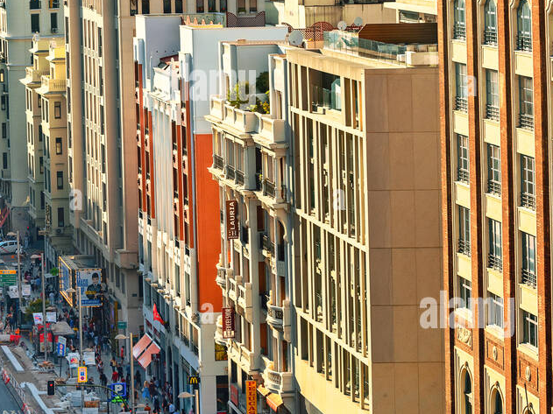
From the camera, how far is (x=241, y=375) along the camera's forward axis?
200 ft

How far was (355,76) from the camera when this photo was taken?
4329 centimetres

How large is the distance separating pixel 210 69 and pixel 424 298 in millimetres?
26482

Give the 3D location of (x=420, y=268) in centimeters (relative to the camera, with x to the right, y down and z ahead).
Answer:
(393, 167, 4338)

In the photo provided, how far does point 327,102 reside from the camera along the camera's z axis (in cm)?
4861

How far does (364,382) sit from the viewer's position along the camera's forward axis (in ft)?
146

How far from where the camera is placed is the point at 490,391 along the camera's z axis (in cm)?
3860

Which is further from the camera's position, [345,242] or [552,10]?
[345,242]

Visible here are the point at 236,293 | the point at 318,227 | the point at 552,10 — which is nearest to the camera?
the point at 552,10

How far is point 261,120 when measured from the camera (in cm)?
5513

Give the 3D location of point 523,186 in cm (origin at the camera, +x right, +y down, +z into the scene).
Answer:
(566, -47, 3630)

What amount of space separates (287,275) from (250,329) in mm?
4477

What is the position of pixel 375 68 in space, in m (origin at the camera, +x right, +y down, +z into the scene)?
(2.67, -3.73, 42.33)

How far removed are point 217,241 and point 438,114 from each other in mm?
28870

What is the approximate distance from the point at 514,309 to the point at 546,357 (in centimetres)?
245

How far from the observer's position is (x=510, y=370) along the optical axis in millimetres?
36818

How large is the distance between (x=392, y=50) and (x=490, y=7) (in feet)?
20.9

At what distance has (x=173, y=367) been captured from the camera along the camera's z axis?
76.8 m

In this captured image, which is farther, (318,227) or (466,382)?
(318,227)

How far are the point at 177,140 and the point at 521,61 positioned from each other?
128 feet

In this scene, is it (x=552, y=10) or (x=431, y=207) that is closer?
(x=552, y=10)

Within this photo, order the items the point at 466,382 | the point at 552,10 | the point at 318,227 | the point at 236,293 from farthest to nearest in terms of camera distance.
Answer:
the point at 236,293 → the point at 318,227 → the point at 466,382 → the point at 552,10

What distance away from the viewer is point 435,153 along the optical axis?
4264 cm
